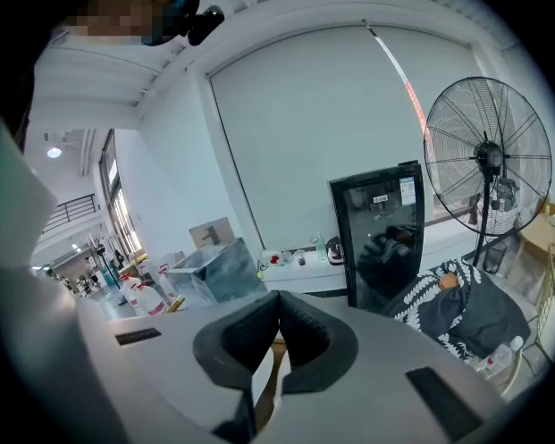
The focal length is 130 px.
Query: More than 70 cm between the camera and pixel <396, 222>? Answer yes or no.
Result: No
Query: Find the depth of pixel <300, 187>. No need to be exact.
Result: 114 cm
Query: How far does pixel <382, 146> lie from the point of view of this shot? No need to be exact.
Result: 85 cm
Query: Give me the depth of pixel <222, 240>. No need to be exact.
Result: 120 cm
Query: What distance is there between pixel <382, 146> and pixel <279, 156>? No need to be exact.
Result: 87 cm
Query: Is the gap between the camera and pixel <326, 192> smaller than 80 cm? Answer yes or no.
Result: No
